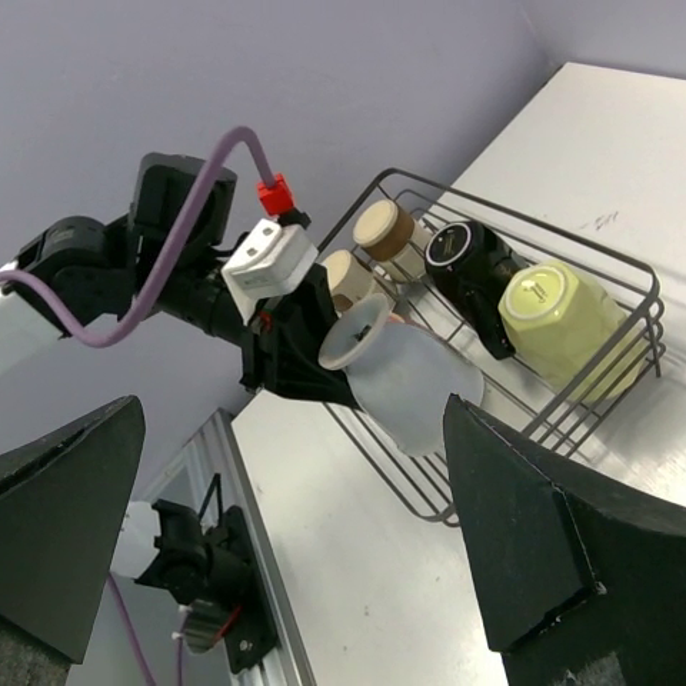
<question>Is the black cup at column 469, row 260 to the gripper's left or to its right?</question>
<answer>right</answer>
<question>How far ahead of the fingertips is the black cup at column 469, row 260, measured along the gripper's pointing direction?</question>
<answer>approximately 29.5 centimetres</answer>
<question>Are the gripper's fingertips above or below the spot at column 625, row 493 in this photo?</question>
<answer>above</answer>
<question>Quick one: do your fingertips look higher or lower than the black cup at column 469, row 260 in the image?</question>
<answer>lower</answer>
